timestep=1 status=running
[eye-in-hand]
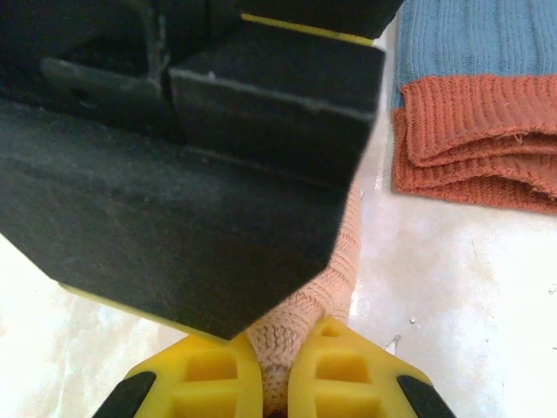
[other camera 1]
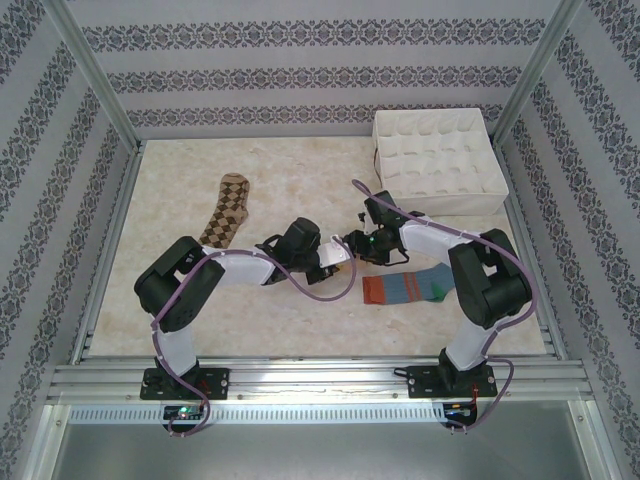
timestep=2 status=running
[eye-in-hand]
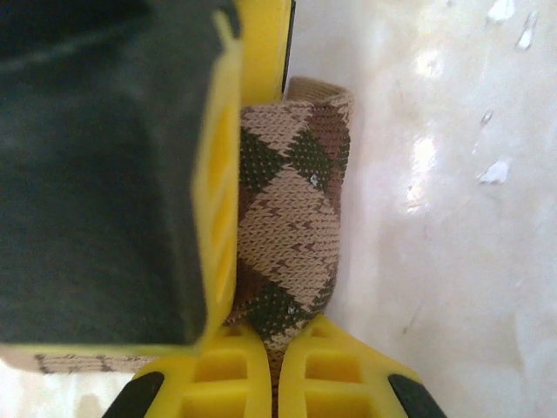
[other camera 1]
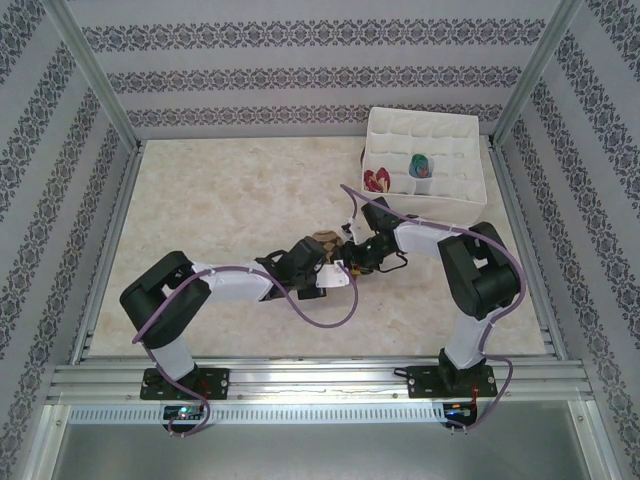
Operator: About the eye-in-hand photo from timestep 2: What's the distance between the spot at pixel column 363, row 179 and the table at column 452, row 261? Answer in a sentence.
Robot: The actual distance between the spot at pixel column 363, row 179 and the table at column 452, row 261 is close to 1.4 inches.
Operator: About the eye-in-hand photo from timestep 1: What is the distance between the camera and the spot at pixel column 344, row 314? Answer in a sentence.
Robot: The z-distance from the camera to the spot at pixel column 344, row 314 is 4.0 inches.
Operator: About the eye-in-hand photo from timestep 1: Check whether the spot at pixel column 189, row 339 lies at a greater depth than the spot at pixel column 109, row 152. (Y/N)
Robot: Y
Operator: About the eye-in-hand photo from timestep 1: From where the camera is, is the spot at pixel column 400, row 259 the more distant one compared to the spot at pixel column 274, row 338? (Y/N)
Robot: Y
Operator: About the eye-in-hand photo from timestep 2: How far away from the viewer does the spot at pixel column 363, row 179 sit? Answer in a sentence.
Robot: From the lens, the spot at pixel column 363, row 179 is about 4.3 inches away.
